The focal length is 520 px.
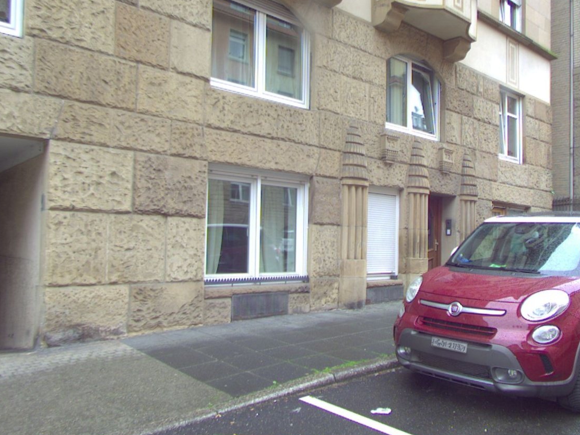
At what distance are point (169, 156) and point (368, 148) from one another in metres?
3.98

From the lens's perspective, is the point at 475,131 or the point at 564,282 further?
the point at 475,131

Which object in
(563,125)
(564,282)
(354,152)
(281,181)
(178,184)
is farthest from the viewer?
(563,125)

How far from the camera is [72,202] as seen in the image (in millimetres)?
6015

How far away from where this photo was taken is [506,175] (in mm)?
12747

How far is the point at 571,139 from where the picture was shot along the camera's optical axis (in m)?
17.1

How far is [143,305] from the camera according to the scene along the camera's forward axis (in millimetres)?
6545

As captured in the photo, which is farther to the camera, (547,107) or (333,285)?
(547,107)

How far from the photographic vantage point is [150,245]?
664 cm

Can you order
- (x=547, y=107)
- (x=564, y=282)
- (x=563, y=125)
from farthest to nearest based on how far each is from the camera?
(x=563, y=125) > (x=547, y=107) > (x=564, y=282)

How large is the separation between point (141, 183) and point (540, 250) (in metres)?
5.35

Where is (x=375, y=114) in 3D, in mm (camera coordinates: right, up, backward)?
(1555, 1819, -9515)

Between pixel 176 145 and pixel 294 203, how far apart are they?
8.69 feet

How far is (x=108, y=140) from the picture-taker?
248 inches

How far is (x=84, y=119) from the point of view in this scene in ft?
20.0

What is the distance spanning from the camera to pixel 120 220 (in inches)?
251

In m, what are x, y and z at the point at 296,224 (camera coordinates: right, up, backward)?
(0.10, -0.11, -8.48)

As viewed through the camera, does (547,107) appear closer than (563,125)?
Yes

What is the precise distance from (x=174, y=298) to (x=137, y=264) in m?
0.71

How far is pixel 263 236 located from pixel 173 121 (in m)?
2.72

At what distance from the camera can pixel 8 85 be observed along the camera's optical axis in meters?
5.61

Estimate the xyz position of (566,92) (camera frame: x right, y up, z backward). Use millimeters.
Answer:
(9170, 3985, -17216)

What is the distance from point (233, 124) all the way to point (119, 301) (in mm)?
2833
